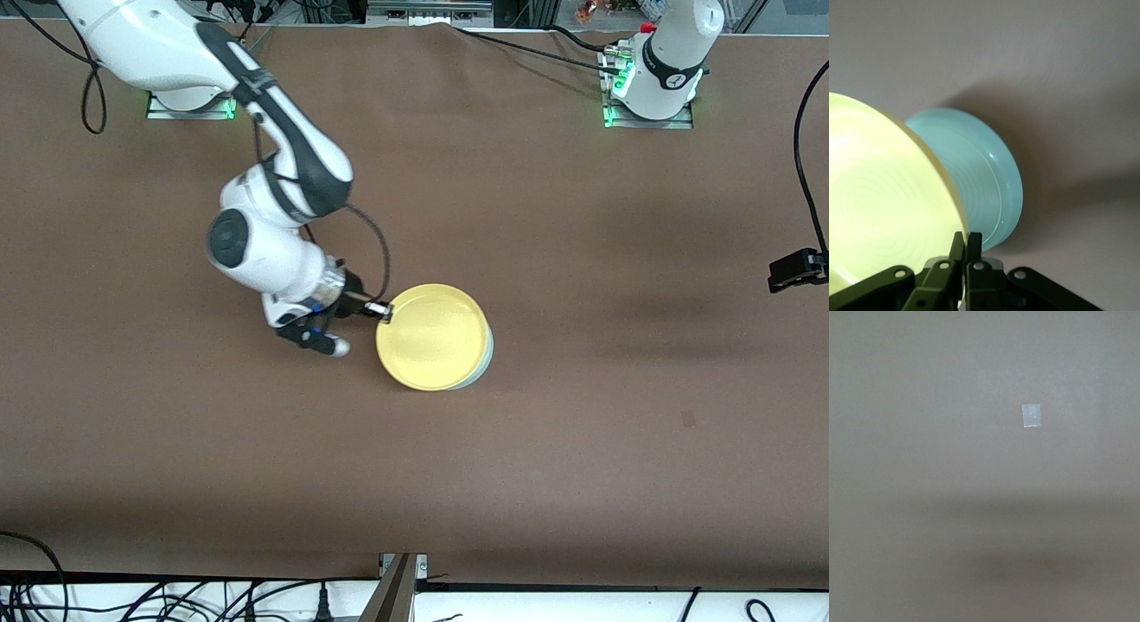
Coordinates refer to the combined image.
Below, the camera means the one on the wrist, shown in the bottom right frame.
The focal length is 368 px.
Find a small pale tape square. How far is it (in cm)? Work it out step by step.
Position in the image: (1032, 416)
Edges: (1031, 404), (1031, 427)
Size in the image = 427 − 404 = 23 px
Actual size ≈ 3.1 cm
Depth = focal length × actual size / size in the image = 368 × 3.1 / 23 = 49.6 cm
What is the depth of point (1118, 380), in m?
0.482
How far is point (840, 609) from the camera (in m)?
0.552
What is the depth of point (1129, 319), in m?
0.468
